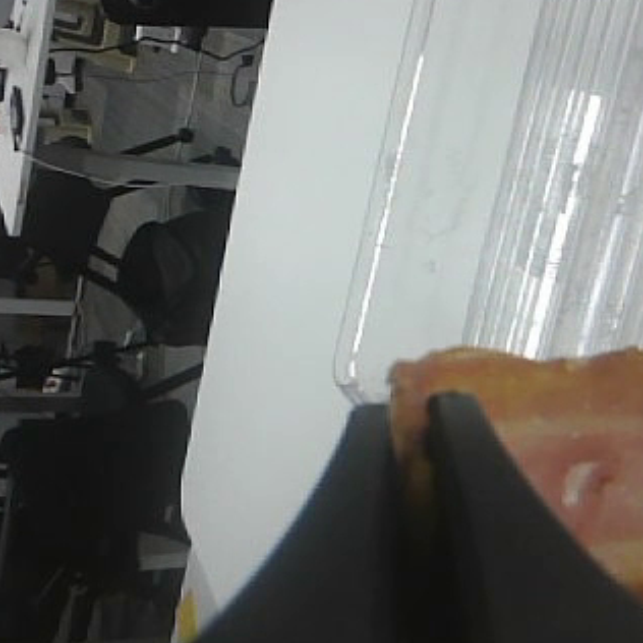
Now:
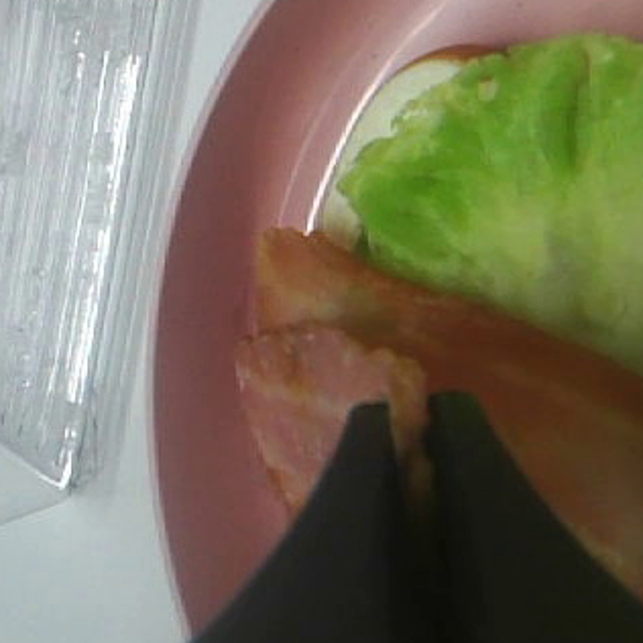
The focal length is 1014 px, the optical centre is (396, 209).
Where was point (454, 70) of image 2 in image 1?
out of view
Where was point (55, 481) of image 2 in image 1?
hidden
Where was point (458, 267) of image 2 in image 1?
out of view
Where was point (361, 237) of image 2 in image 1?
out of view
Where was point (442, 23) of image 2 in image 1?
out of view
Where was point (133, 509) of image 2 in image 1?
out of view
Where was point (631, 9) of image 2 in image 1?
out of view
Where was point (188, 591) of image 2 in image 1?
out of view
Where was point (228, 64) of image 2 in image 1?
out of view
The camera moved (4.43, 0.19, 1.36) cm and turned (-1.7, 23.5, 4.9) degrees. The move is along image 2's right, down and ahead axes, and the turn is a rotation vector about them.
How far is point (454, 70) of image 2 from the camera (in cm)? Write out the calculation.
Same point in image 1: out of view, so can't triangulate
Depth by eye ≈ 17.4 cm
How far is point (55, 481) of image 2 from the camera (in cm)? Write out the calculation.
Same point in image 1: hidden, so can't triangulate
Depth by eye ≈ 30.3 cm
